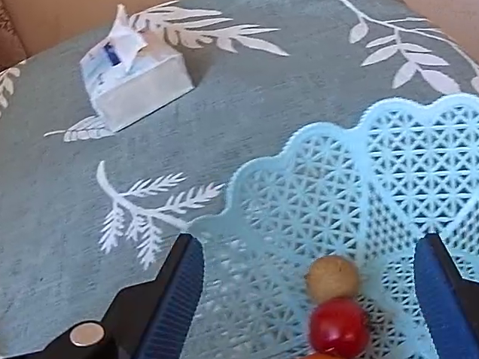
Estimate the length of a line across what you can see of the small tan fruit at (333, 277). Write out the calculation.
Physical size ≈ 2.5 cm
Edges: (305, 282), (359, 274)
Apparent size = √((359 - 305)² + (282 - 274)²) = 55 px
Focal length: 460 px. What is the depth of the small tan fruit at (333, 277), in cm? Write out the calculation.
Depth = focal length × physical size / apparent size = 460 × 2.5 / 55 = 20.9 cm
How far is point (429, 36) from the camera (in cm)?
39.4
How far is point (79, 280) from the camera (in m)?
0.275
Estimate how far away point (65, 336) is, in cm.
7.2
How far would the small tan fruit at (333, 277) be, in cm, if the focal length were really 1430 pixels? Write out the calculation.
Depth = focal length × physical size / apparent size = 1430 × 2.5 / 55 = 65.0 cm
